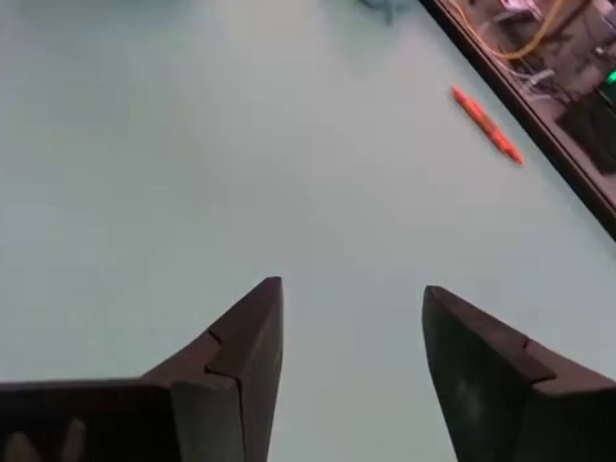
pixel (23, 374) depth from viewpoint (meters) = 0.189
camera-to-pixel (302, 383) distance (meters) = 0.238
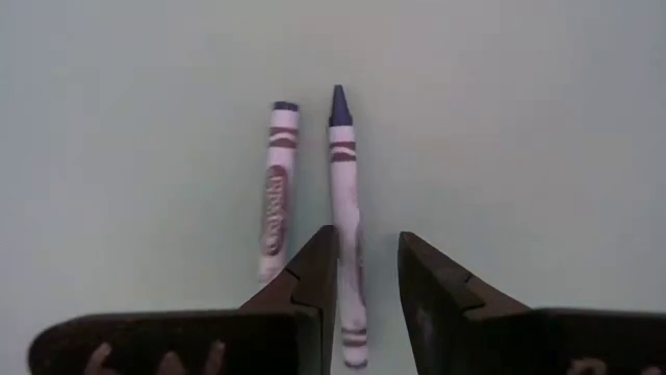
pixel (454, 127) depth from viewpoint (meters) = 0.112
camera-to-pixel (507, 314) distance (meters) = 0.058
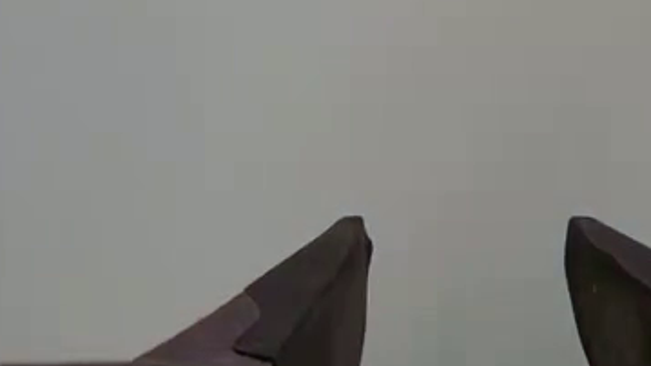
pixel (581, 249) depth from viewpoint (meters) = 0.093
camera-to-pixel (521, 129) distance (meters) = 0.233
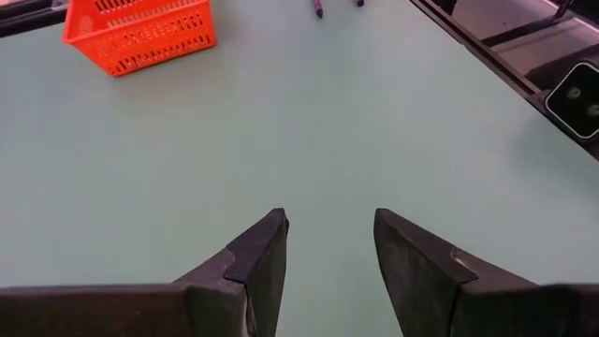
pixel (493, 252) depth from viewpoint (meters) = 0.188
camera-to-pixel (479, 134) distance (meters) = 0.235
